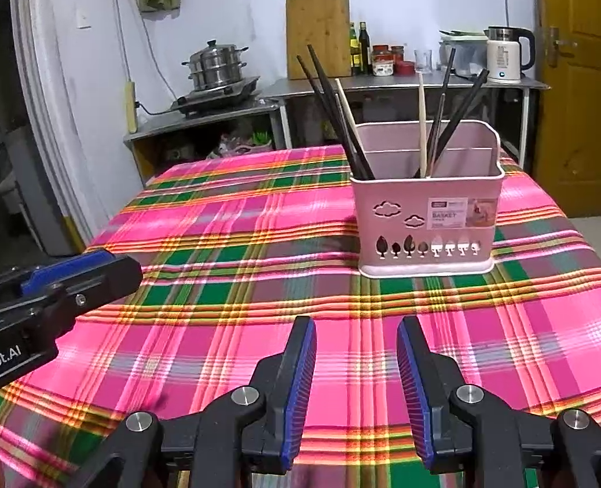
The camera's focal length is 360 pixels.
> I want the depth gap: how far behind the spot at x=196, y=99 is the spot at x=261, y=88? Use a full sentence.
From the viewpoint, the spot at x=261, y=88 is farther than the spot at x=196, y=99 by approximately 33.4cm.
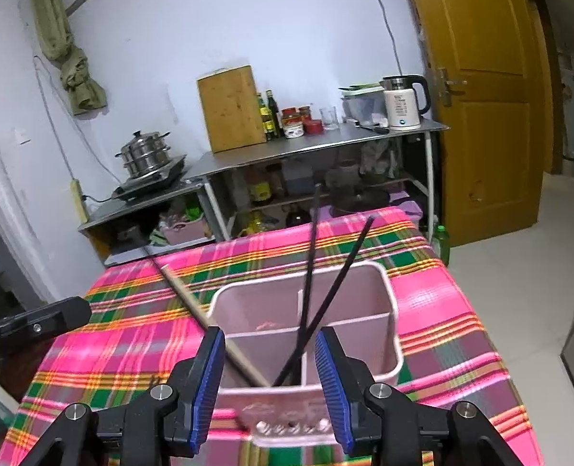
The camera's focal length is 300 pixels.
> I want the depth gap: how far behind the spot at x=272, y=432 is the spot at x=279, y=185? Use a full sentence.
From the viewpoint, the spot at x=279, y=185 is farther than the spot at x=272, y=432 by approximately 136.9cm.
